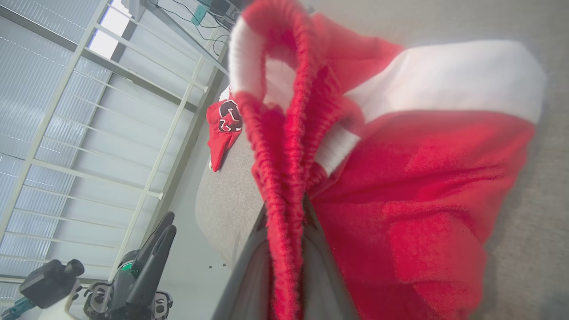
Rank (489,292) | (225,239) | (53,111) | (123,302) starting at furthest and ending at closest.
(53,111)
(225,239)
(123,302)
(489,292)

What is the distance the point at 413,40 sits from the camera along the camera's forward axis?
19.7cm

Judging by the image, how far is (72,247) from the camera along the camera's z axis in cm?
143.7

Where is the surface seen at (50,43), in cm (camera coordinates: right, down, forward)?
(-139.5, -69.7, 123.7)

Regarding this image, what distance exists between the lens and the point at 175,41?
1576mm

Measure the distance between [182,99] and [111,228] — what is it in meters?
1.063

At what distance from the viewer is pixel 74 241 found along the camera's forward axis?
143.5 cm

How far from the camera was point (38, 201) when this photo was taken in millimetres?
1300

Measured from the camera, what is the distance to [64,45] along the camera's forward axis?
1.271 metres

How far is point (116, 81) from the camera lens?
143.6cm

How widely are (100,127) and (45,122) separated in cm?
28.3

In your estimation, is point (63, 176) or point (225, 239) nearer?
point (225, 239)

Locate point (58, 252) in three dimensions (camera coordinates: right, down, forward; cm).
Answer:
(-150.4, 61.9, 139.8)

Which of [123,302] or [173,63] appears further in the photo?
[173,63]

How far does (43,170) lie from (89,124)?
0.383 meters

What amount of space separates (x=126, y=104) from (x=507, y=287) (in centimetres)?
188.0

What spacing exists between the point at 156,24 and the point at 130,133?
2.559 ft

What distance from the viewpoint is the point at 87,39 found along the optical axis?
4.316 ft

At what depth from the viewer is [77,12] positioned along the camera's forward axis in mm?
1274

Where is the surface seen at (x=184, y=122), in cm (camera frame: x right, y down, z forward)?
(-77.2, -28.3, 170.3)

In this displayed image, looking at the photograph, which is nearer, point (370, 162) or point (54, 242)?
point (370, 162)

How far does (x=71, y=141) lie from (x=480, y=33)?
191.1 centimetres

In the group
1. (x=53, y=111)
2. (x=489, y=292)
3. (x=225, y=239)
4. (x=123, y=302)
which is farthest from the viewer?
(x=53, y=111)
